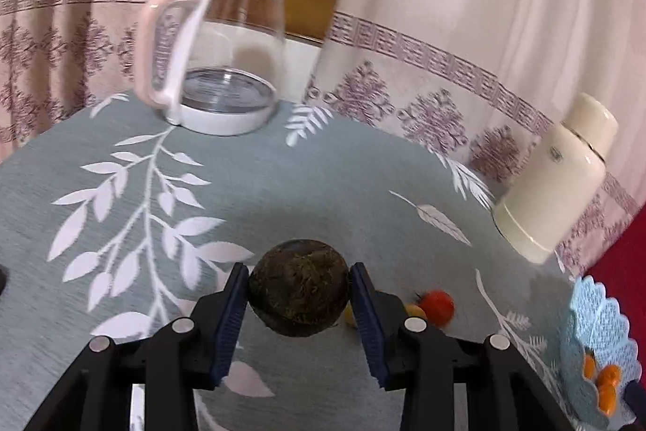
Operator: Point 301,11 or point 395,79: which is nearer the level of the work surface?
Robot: point 395,79
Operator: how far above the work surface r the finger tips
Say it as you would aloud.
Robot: six centimetres
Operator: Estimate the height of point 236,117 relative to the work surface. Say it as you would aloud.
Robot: two centimetres
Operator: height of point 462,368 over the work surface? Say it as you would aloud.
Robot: ten centimetres
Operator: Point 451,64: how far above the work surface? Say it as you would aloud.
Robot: fifteen centimetres
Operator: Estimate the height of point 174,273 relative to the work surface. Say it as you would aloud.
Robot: zero centimetres
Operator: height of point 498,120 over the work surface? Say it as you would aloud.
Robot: ten centimetres
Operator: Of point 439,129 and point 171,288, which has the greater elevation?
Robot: point 439,129
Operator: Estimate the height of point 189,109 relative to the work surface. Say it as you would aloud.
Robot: two centimetres
